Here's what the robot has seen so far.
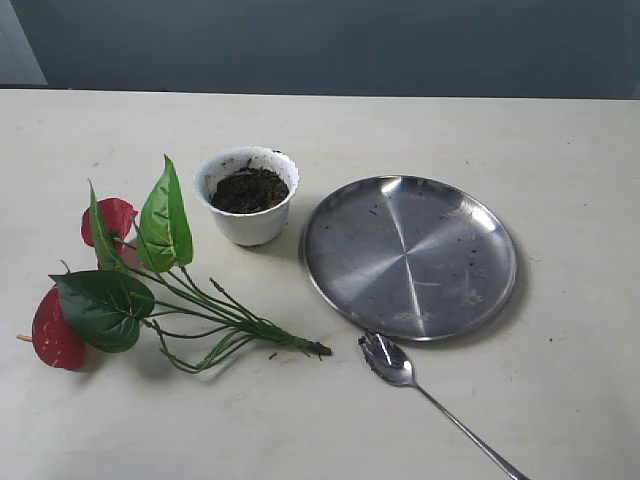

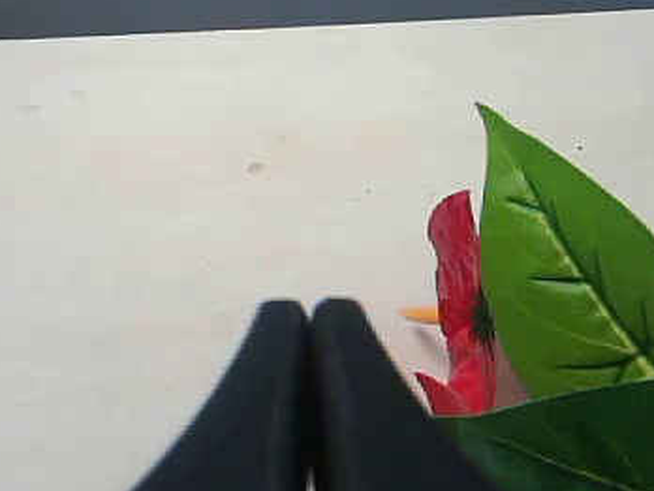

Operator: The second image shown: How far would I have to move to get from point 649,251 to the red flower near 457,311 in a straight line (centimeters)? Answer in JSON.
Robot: {"value_cm": 12.6}
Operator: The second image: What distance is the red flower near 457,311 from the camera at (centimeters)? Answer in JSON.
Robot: {"value_cm": 36.5}
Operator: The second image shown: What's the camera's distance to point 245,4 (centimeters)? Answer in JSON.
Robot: {"value_cm": 102.4}
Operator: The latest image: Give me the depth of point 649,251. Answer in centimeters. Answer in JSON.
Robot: {"value_cm": 24.6}
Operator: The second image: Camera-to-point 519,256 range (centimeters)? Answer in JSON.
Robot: {"value_cm": 25.1}
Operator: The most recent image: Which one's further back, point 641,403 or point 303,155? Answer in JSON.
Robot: {"value": "point 303,155"}
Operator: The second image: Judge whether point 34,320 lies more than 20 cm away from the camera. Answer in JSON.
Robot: {"value": true}
